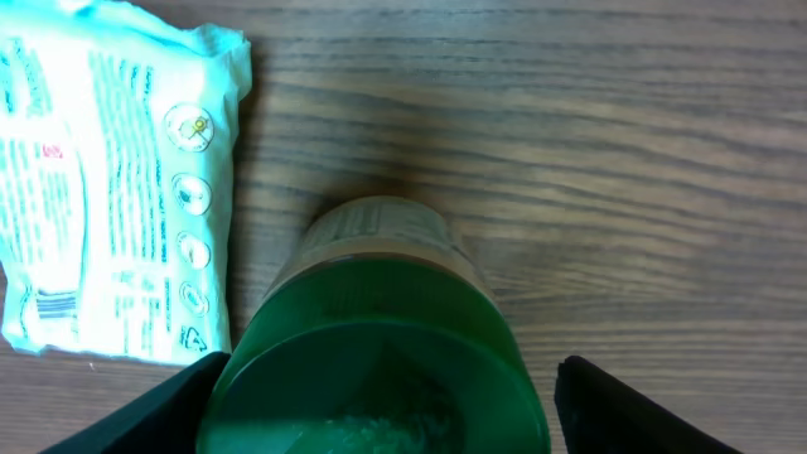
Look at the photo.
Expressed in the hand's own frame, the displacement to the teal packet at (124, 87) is 7.1 cm to the left, 6.0 cm up and 3.7 cm forward.
